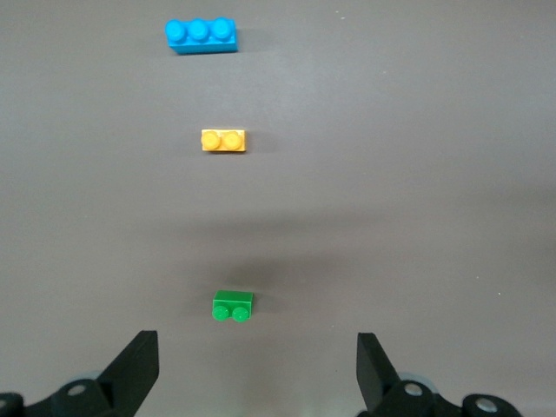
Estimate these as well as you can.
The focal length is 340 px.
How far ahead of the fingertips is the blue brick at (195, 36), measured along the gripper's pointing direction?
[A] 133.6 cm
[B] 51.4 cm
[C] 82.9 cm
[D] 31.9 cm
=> D
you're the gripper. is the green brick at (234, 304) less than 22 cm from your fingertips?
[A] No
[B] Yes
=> A
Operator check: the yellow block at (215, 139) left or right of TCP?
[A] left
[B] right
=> A
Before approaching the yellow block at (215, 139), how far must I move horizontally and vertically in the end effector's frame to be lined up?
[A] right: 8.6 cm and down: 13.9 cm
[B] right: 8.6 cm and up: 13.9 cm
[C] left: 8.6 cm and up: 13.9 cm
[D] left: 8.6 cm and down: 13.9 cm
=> C
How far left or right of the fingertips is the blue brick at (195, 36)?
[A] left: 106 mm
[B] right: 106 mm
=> A
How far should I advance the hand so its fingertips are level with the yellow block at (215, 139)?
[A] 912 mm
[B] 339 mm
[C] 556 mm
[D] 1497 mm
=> B
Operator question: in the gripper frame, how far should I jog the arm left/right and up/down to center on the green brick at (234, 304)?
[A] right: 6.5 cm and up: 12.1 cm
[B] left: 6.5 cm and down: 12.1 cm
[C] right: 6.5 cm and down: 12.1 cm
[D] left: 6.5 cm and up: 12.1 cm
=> B
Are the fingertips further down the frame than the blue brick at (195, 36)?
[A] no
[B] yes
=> B
